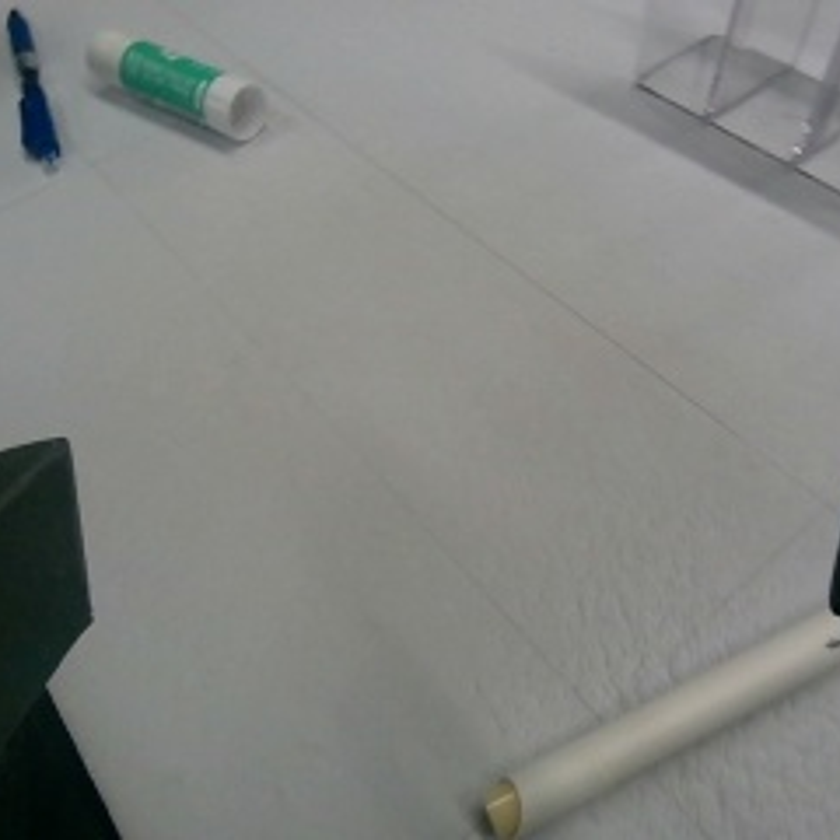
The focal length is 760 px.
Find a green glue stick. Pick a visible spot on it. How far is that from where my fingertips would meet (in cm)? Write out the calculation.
Where the fingertips would meet: at (447, 463), depth ≈ 11.2 cm
Green glue stick: at (173, 82), depth ≈ 33.2 cm
Ahead = object depth - fingertip depth = 33.2 - 11.2 = 22.0 cm
Right of the fingertips ≈ -10.2 cm
Down from the fingertips ≈ -15.4 cm
Distance = √(ahead² + right² + down²) = √(22.0² + (-10.2)² + (-15.4)²) = 28.7 cm
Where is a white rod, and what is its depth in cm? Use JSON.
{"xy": [544, 789], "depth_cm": 17.0}
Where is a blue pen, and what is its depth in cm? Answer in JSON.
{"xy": [40, 138], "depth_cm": 33.8}
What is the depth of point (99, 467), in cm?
24.5
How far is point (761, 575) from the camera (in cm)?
20.5
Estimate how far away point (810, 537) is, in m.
0.210
